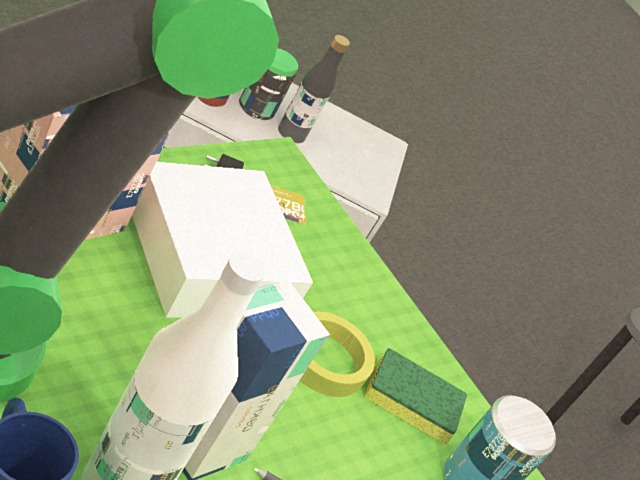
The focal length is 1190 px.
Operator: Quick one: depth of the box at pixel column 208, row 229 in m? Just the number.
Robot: 1.28
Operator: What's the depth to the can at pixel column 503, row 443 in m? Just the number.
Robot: 1.19
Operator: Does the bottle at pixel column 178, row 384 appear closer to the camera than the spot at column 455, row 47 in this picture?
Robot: Yes
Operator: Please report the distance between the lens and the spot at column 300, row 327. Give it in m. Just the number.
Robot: 1.03
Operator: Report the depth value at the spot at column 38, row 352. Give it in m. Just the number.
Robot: 1.10
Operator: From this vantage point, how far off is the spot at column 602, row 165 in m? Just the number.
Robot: 3.78
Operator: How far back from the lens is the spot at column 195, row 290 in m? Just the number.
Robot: 1.23
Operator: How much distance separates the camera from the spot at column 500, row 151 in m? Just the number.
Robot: 3.56
